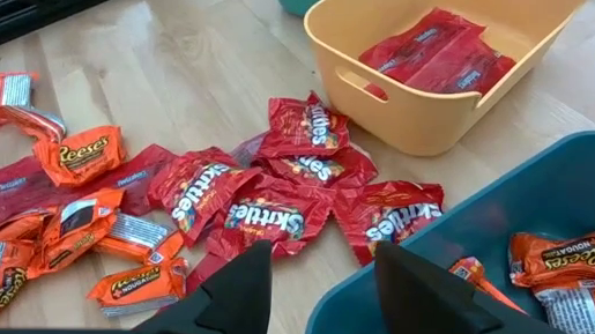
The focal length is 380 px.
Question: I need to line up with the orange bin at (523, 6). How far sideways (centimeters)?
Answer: right: 19.5

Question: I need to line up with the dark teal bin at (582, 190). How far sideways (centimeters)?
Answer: right: 15.7

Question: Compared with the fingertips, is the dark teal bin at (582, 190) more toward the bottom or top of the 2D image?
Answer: top

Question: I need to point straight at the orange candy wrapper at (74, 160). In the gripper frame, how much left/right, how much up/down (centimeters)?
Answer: left: 19.5, then down: 3.5

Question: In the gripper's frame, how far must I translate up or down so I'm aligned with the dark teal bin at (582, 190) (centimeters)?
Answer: down: 2.1

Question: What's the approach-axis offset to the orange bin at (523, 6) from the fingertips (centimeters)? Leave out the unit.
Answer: 26.9

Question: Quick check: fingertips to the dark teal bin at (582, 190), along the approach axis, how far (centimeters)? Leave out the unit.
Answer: 10.4

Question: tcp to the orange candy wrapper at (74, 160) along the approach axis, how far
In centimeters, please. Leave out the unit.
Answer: 21.0

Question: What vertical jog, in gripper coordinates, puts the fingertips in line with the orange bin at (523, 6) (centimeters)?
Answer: up: 9.0

